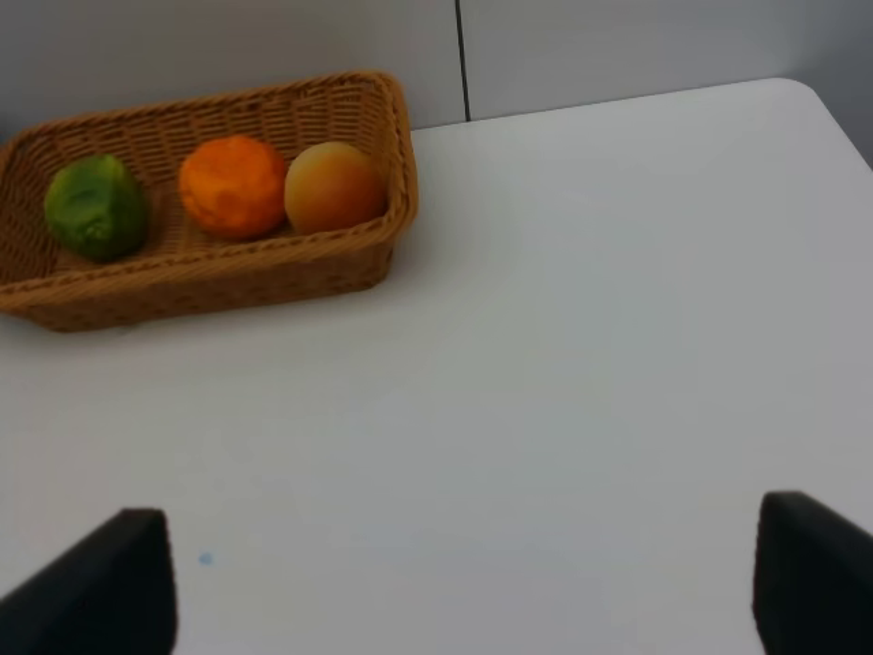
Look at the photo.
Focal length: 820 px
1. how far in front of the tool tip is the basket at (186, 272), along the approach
36.7 centimeters along the approach axis.
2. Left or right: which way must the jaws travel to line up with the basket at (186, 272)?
I'd say left.
